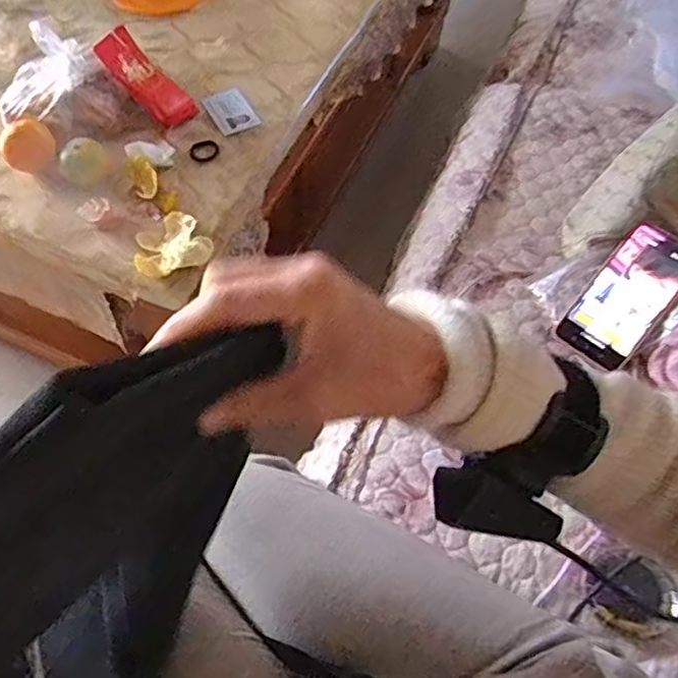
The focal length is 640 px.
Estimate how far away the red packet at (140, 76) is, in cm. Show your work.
Edges: (104, 36), (185, 122)
Physical span ≈ 15.4 cm
Apparent span = √((185 - 104)² + (122 - 36)²) = 118 px
Distance = focal length · physical span / apparent span = 640 · 15.4 / 118 = 83.5 cm
